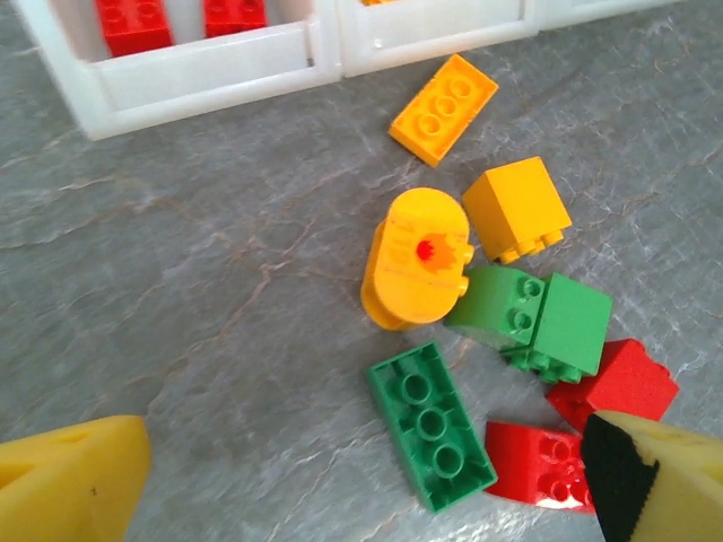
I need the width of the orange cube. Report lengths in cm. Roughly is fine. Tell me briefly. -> 4 centimeters wide.
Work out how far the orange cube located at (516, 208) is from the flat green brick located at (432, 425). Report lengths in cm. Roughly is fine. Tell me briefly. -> Approximately 11 centimeters.
